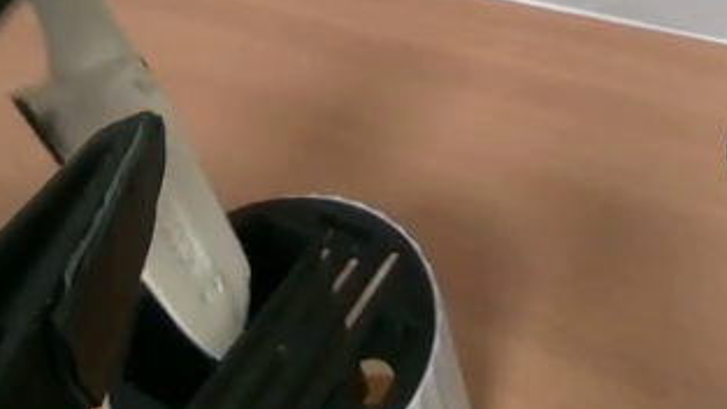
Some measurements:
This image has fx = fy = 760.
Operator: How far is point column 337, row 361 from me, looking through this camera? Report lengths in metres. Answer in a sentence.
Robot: Along the camera's viewing axis, point column 337, row 361 is 0.322 m out.
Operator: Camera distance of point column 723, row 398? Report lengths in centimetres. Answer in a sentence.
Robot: In this image, the depth of point column 723, row 398 is roughly 46.1 cm.
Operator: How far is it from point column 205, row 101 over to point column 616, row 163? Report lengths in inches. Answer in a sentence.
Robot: The 3D distance between point column 205, row 101 and point column 616, row 163 comes to 15.7 in.
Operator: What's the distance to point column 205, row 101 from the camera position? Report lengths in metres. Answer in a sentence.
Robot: Looking through the camera, point column 205, row 101 is about 0.759 m away.
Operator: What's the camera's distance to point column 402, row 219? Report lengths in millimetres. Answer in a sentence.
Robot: The distance between the lens and point column 402, row 219 is 602 mm.
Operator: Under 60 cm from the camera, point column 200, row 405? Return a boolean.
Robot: true
